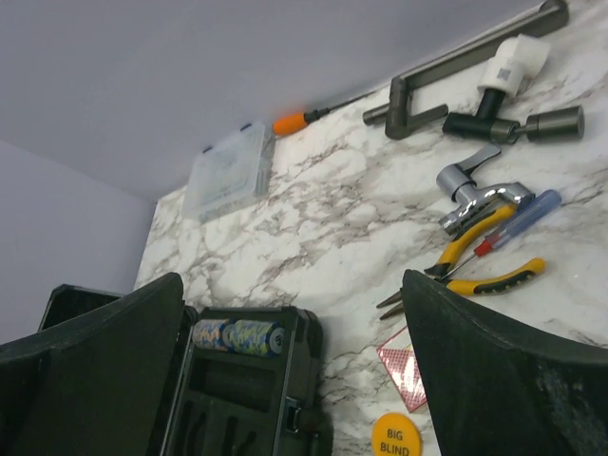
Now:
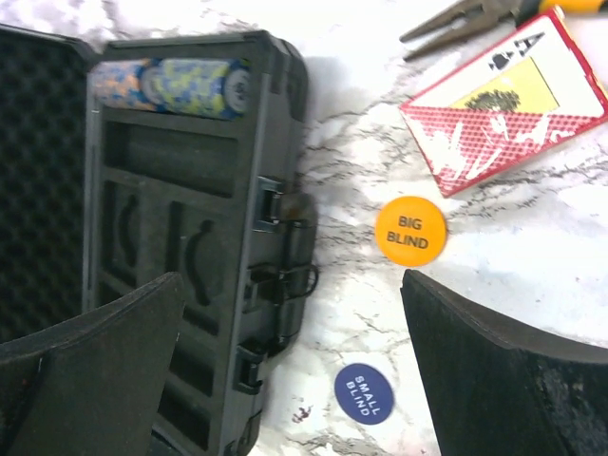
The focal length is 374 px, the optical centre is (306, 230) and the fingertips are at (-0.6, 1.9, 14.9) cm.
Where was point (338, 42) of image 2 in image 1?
[342, 308]
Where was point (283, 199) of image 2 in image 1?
[302, 414]
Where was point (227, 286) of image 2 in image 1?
out of view
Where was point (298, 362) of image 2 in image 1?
out of view
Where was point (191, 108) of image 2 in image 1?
[249, 351]
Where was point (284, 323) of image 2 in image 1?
out of view
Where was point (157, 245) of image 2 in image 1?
[214, 453]
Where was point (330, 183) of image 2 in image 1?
[340, 404]
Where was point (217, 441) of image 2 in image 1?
out of view
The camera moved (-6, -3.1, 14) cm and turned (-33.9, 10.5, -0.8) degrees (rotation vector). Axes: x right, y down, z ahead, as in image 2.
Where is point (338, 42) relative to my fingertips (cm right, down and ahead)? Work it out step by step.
In image 1: (342, 308)
Lens distortion: small
Corrected for the turn = (342, 308) rotated by (33.9, -10.5, 0.8) degrees = (272, 77)
Disparity in x = 272 - 338 = -66 px
Pixels from centre = 272 - 306 = -34 px
Depth = (focal length × move right - pixels from centre × move ahead) / disparity = (374 × (-6) - (-34) × 14) / (-66) = (-2244 - (-476)) / (-66) = -1768 / (-66) = 26.8 cm
Right of the camera ≈ 2.3 cm
Down from the camera ≈ -13.7 cm
From the fingertips = (right, down, depth) - fingertips = (2.3, -13.7, 26.8) - (-0.6, 1.9, 14.9) = (2.9, -15.6, 11.9) cm
Between the fingers? no
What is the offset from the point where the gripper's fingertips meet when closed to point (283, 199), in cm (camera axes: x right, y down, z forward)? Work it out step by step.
In image 1: (302, 414)
Lens distortion: small
Corrected for the turn = (302, 414) rotated by (33.9, -10.5, 0.8) degrees = (233, 179)
Disparity in x = 233 - 283 = -50 px
Pixels from centre = 233 - 306 = -73 px
Depth = (focal length × move right - pixels from centre × move ahead) / disparity = (374 × (-6) - (-73) × 14) / (-50) = (-2244 - (-1022)) / (-50) = -1222 / (-50) = 24.4 cm
Right of the camera = (x - centre x) × depth / focal length = (283 - 306) × 24.4 / 374 = -1.5 cm
Down from the camera = (y - centre y) × depth / focal length = (199 - 230) × 24.4 / 374 = -2.0 cm
From the fingertips = (right, down, depth) - fingertips = (-1.5, -2.0, 24.4) - (-0.6, 1.9, 14.9) = (-0.9, -3.9, 9.5) cm
Between the fingers? no
